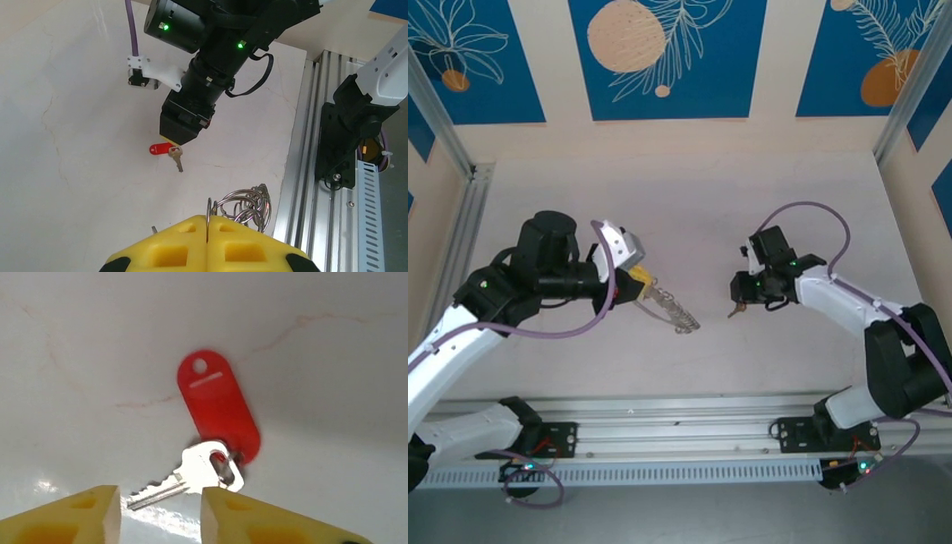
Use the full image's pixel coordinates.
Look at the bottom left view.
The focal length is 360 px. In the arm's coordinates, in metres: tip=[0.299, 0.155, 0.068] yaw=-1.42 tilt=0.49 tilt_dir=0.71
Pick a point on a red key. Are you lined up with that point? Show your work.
Red key: at (220, 407)
Spot straight below the gripper: (195, 451)
Offset right in the image ≈ 0.010 m
Offset up in the image ≈ 0.018 m
Image right, in the arm's axes = (cos(yaw), sin(yaw)) = (cos(-1.42), sin(-1.42)) = (0.150, -0.989)
Image up, in the arm's axes = (-sin(yaw), cos(yaw)) = (0.989, 0.150)
Move = offset right × image right + offset up × image up = 0.010 × (0.150, -0.989) + 0.018 × (0.989, 0.150) = (0.019, -0.007) m
New position = tip + move = (0.299, 0.155) + (0.019, -0.007) = (0.318, 0.148) m
Length of the move = √(0.019² + (-0.007)²) = 0.02025 m
Lined up (within 0.02 m)? 0.02025 ≥ 0.02, so no
